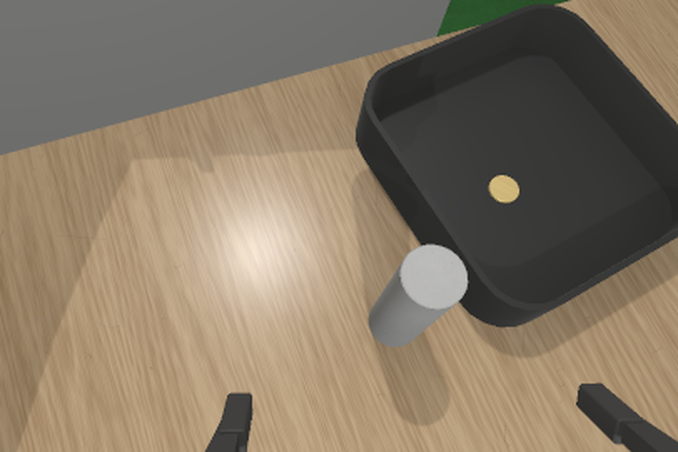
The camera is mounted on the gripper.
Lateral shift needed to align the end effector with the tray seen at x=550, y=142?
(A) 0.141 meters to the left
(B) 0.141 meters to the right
(B)
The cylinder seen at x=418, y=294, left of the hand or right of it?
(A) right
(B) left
(A)
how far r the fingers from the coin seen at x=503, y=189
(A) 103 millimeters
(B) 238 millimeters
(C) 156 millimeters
(B)
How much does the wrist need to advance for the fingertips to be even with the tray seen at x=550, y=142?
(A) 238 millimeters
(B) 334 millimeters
(A)
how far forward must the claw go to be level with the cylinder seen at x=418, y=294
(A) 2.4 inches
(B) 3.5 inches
(B)
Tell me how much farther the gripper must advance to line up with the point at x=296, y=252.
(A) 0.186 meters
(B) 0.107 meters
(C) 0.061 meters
(A)
